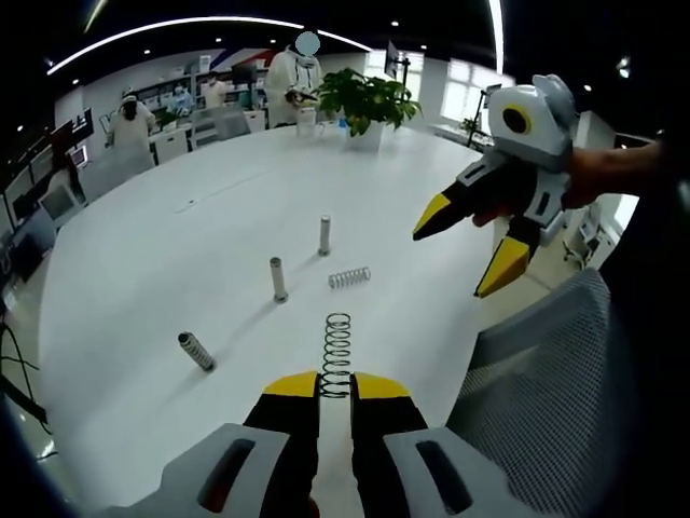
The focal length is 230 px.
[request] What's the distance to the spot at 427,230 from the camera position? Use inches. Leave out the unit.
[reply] 7.5
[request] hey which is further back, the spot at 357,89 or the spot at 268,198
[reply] spot at 357,89
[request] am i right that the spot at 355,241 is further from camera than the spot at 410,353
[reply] yes
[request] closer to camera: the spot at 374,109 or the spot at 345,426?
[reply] spot at 345,426
